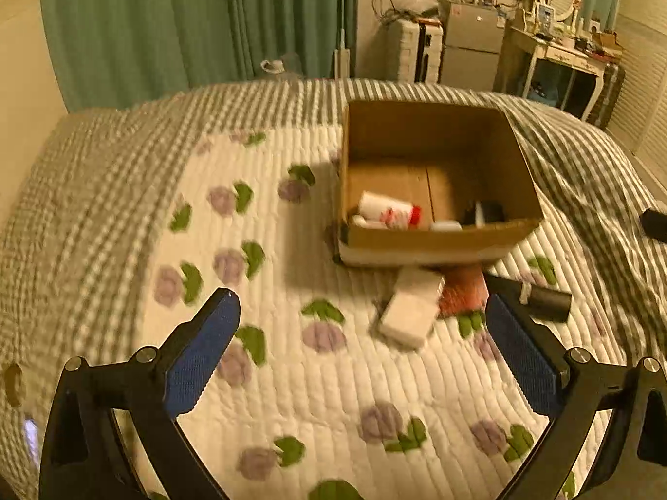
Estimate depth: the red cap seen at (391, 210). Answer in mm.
361

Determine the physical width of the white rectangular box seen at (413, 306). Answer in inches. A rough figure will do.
2

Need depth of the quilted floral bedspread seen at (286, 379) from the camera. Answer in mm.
240

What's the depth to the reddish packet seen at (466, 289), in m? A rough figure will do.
0.32

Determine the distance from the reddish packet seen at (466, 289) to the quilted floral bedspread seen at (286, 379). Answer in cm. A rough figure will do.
22

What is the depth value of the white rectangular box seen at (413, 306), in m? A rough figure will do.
0.30

